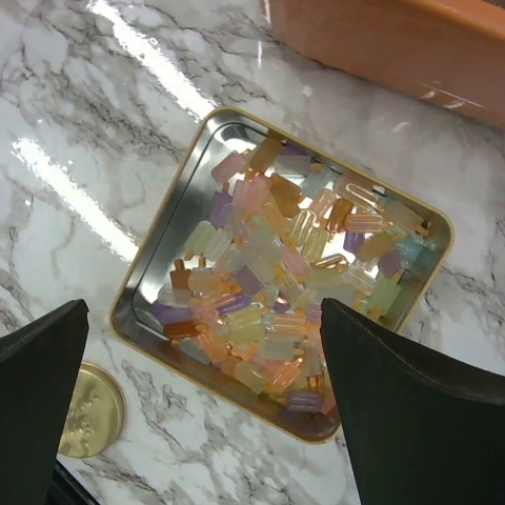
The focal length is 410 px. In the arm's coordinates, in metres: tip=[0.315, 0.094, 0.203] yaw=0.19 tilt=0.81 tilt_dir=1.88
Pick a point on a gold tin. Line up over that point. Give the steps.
Gold tin: at (95, 420)
Where the gripper would land: (237, 263)
Offset right in the image ≈ -0.123 m
Offset up in the image ≈ -0.137 m
Image right, in the arm's axes = (cos(yaw), sin(yaw)) = (cos(0.19), sin(0.19)) = (0.982, 0.189)
Image up, in the arm's axes = (-sin(yaw), cos(yaw)) = (-0.189, 0.982)
Move = offset right × image right + offset up × image up = -0.123 × (0.982, 0.189) + (-0.137) × (-0.189, 0.982) = (-0.095, -0.158) m
Target = tip + move = (0.315, 0.094) + (-0.095, -0.158) = (0.220, -0.064) m
Distance to move = √((-0.095)² + (-0.158)²) = 0.184 m
Already lined up (within 0.02 m)? 0.184 ≥ 0.02, so no
